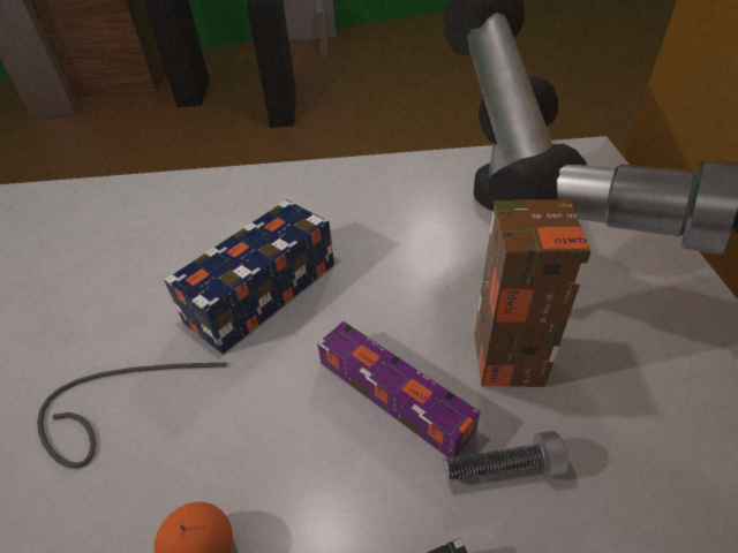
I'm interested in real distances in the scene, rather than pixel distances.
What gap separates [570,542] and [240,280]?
15.73 inches

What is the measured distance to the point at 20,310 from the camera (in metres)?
0.655

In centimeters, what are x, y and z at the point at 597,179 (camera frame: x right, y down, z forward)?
(21.5, -9.2, 49.1)

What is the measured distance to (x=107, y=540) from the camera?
45.2 centimetres

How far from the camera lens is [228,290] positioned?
1.832 feet

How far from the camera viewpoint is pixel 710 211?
17.07 inches

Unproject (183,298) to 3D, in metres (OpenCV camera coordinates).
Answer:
(-0.200, 0.024, 0.566)

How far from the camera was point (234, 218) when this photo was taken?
771 mm

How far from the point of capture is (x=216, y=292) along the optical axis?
1.830 feet

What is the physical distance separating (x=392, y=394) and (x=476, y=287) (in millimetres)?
211

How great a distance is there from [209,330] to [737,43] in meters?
0.726

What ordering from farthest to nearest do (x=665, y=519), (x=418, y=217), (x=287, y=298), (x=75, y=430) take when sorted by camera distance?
(x=418, y=217), (x=287, y=298), (x=75, y=430), (x=665, y=519)

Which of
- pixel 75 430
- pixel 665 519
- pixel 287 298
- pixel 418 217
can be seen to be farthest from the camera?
pixel 418 217

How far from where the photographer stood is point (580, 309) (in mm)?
616

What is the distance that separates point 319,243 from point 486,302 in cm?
22.8

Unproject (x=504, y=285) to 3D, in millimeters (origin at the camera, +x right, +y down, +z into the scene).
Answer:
(114, 7, 440)

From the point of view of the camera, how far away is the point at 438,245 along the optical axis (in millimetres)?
707

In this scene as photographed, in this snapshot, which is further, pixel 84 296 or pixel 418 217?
pixel 418 217

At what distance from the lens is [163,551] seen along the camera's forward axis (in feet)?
1.300

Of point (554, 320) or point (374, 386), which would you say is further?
point (374, 386)

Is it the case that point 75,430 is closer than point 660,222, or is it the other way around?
point 660,222

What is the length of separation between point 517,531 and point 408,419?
0.132 m

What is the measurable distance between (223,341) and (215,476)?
0.486 feet
